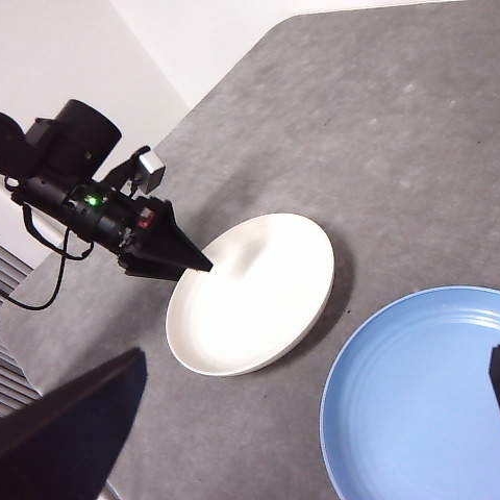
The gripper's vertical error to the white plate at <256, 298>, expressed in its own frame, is 15.9 centimeters down.
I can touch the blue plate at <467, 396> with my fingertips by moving 11.1 centimeters to the right, 15.8 centimeters down and 18.4 centimeters forward.
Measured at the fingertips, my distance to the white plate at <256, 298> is 38.5 centimeters.
